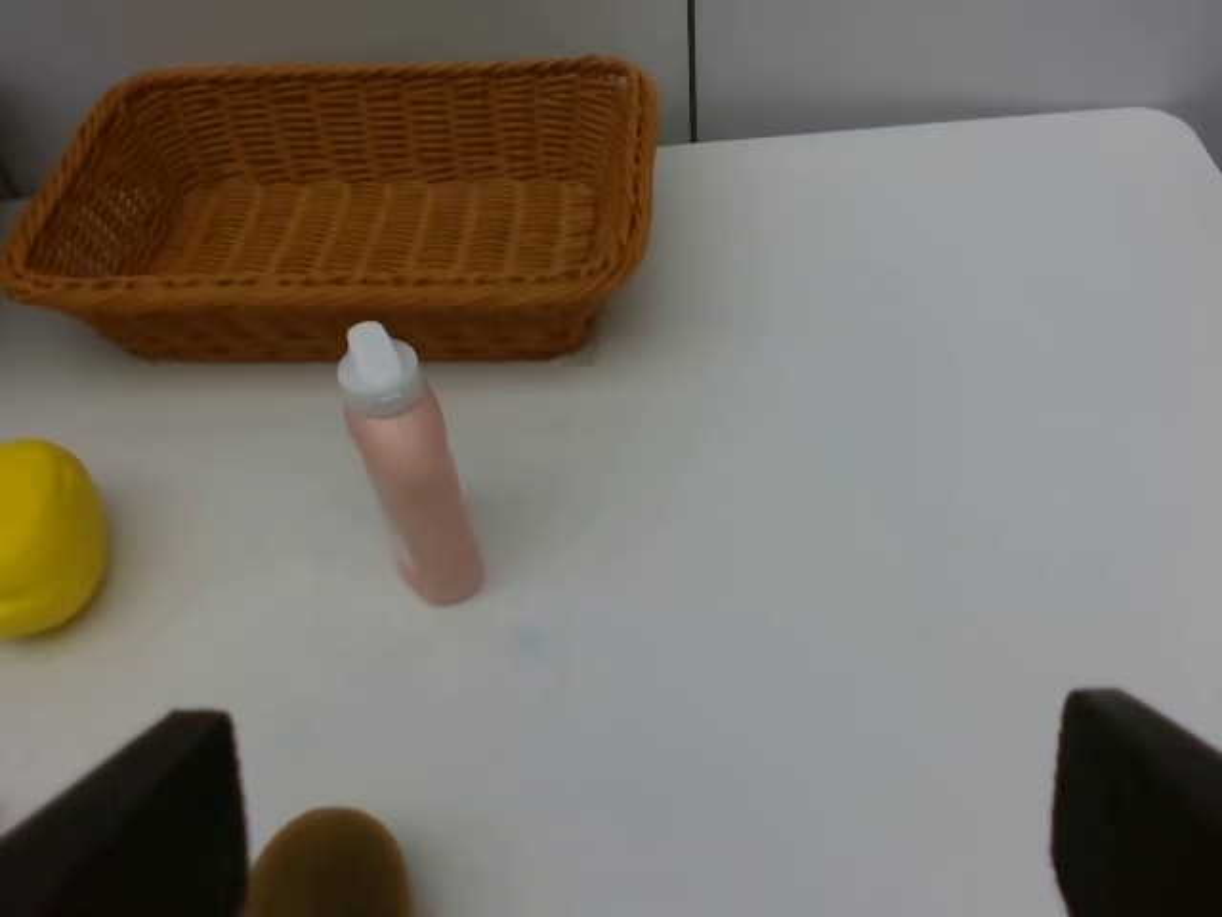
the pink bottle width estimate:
2.9cm
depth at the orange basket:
55.7cm
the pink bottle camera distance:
40.3cm
